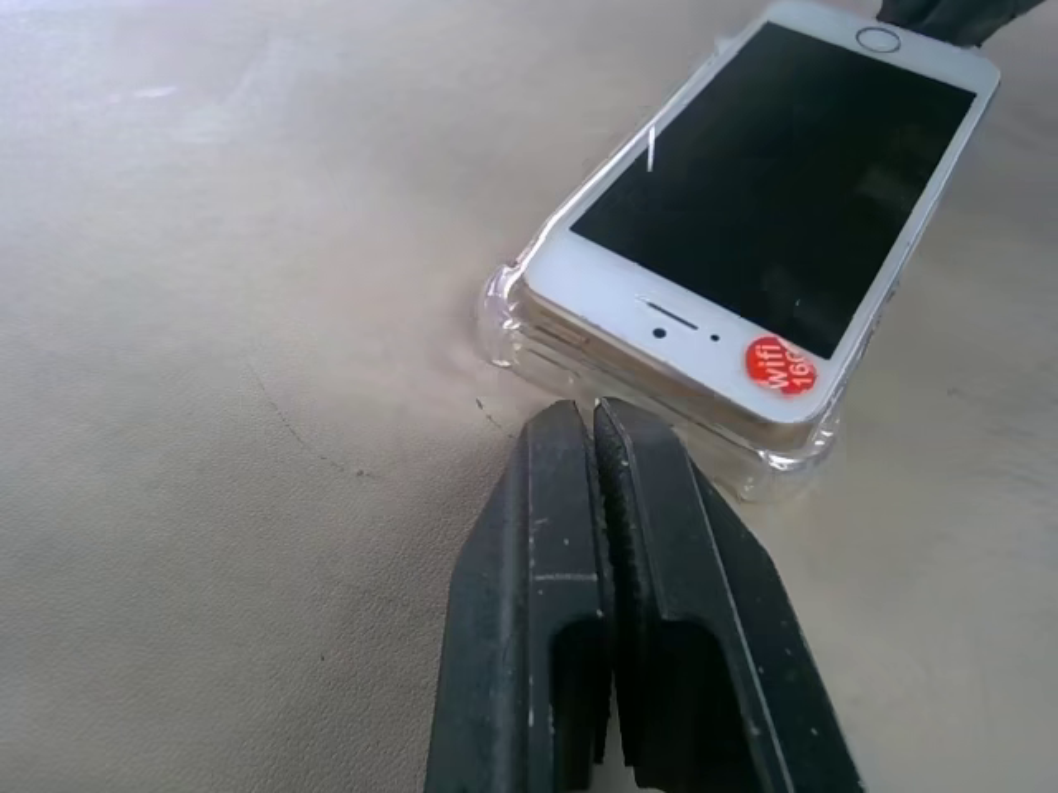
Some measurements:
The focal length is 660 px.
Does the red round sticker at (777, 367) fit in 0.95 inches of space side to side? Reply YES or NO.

YES

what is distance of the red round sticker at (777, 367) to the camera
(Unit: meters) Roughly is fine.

0.10 meters

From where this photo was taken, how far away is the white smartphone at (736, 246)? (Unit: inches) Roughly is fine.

5 inches

